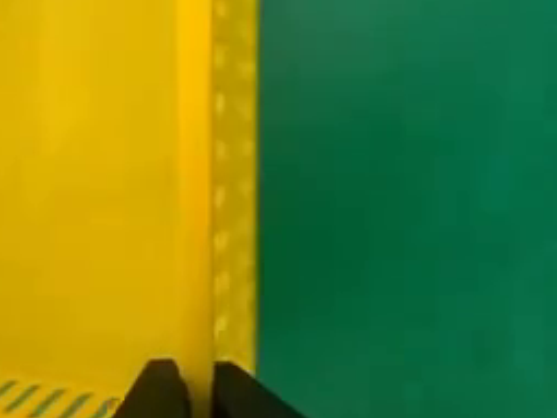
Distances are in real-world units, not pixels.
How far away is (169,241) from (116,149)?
2.5 centimetres

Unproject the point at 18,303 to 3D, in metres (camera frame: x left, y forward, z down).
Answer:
(0.066, 0.171, 0.024)

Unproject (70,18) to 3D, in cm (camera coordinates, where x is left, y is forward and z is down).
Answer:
(4.8, 16.3, -4.4)

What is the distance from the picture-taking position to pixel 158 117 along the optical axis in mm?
162

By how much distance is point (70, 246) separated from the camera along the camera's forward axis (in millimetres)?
168

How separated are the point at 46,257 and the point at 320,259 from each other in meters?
0.067

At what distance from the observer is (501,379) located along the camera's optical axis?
0.577 ft

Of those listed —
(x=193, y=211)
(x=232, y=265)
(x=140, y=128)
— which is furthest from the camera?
(x=140, y=128)

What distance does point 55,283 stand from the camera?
170mm

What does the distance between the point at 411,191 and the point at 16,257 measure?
0.096 metres

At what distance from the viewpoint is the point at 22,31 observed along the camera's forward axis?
6.46 inches

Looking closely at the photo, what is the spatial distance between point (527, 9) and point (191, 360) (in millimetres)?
116

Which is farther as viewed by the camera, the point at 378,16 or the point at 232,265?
the point at 378,16

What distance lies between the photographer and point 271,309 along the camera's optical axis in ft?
0.572

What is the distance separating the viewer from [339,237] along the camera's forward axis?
0.567 ft

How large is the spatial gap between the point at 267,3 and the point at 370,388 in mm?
94

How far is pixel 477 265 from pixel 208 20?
0.100 metres

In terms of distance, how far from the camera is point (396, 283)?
0.174 meters

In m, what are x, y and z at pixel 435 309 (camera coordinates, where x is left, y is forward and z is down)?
(-0.036, 0.175, 0.024)

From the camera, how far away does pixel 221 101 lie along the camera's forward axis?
0.113 m

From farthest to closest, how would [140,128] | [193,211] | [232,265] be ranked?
[140,128] → [232,265] → [193,211]

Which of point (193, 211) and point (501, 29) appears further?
point (501, 29)

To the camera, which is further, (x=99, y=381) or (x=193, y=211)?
(x=99, y=381)
